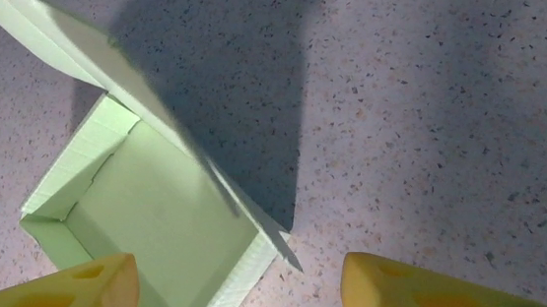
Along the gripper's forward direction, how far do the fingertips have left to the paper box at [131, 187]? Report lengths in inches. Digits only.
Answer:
6.4
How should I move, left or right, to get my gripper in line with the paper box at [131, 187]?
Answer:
left
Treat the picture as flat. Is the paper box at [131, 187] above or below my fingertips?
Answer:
above
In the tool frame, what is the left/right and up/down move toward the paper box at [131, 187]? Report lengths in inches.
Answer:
3.0 left; 3.5 down
